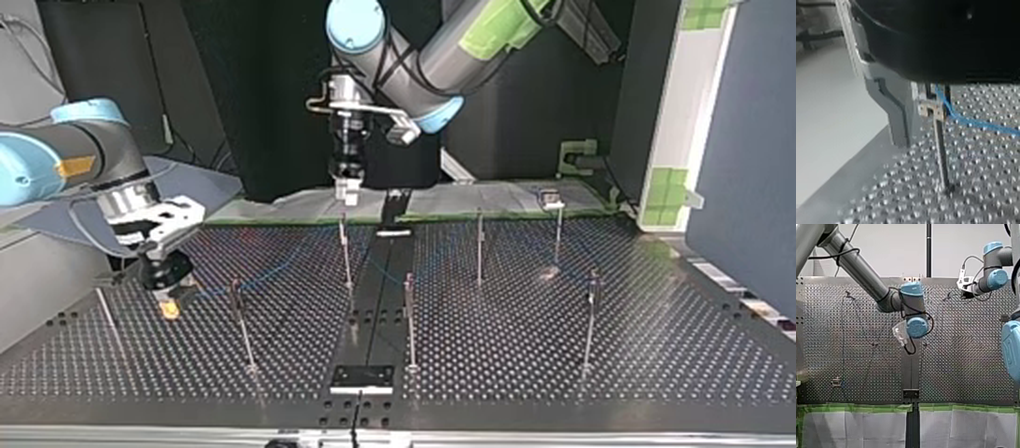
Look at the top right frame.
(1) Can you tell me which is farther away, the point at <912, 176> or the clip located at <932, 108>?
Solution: the point at <912, 176>
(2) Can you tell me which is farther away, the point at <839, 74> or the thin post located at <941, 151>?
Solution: the point at <839, 74>
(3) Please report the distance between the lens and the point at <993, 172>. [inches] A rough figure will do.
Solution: 19 inches
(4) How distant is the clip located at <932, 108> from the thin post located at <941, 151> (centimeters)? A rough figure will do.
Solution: 6 centimeters
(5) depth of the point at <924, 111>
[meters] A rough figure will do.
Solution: 0.41 meters
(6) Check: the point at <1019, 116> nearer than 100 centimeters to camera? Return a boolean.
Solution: true
